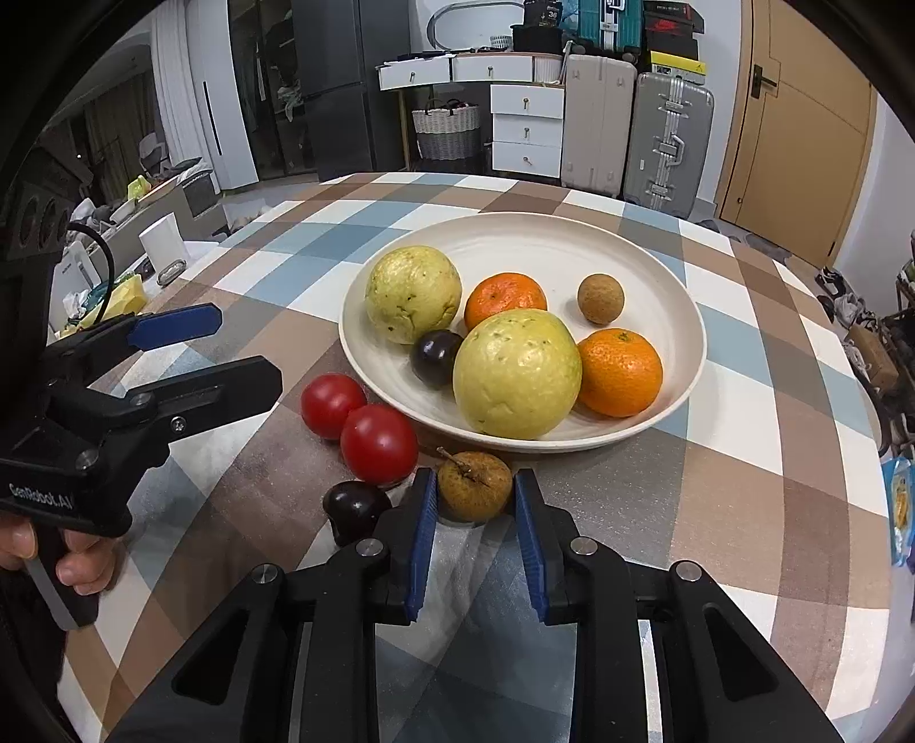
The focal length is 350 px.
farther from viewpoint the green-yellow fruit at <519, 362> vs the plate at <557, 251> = the plate
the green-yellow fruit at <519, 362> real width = 1.8 in
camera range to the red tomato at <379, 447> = 4.7 in
